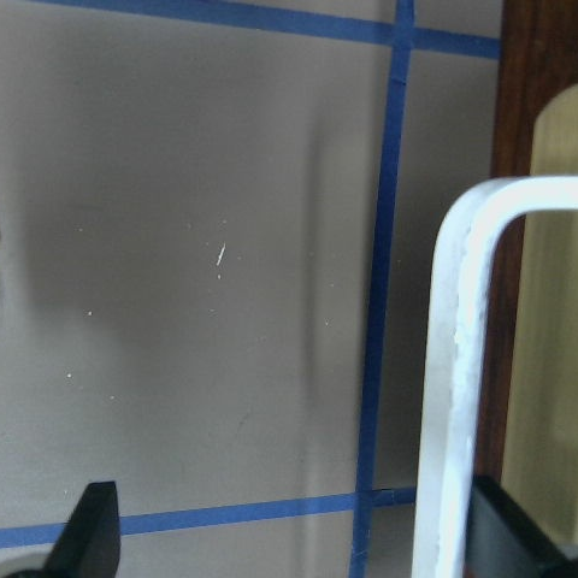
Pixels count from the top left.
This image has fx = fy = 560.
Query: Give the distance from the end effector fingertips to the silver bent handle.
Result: 3.5 in
